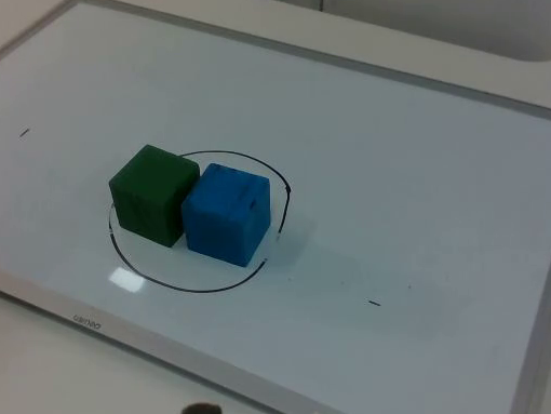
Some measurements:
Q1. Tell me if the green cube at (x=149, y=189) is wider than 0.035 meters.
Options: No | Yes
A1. Yes

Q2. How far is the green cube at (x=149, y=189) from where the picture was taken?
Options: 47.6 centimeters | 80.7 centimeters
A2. 47.6 centimeters

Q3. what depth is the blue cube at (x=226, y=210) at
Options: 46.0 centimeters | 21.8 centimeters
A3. 46.0 centimeters

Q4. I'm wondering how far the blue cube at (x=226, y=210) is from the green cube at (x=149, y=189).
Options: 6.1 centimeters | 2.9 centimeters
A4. 6.1 centimeters

